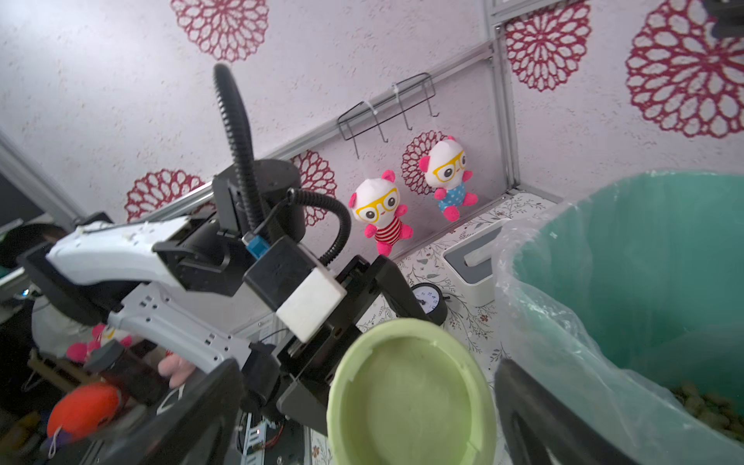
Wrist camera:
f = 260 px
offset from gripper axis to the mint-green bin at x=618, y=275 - right 28.1 cm; down 8.9 cm
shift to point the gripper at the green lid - right 1.9 cm; down 3.6 cm
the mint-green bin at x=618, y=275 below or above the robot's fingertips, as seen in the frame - above
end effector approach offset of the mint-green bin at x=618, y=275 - 18.1 cm
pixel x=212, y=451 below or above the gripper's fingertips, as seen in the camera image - below
